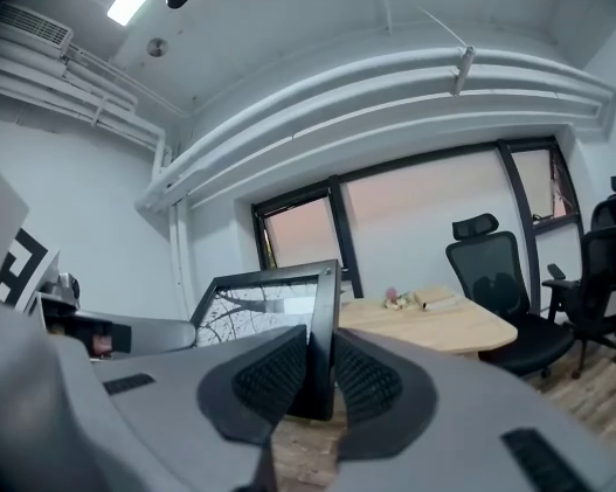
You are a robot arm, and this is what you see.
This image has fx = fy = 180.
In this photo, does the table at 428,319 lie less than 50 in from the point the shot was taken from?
Yes.

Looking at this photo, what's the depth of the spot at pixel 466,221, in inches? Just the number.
38.7

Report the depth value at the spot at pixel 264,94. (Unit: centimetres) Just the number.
133.1

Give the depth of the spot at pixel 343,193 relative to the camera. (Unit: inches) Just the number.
61.6

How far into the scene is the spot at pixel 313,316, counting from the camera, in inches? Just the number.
4.7

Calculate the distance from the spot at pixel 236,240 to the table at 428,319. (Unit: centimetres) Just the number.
154.5

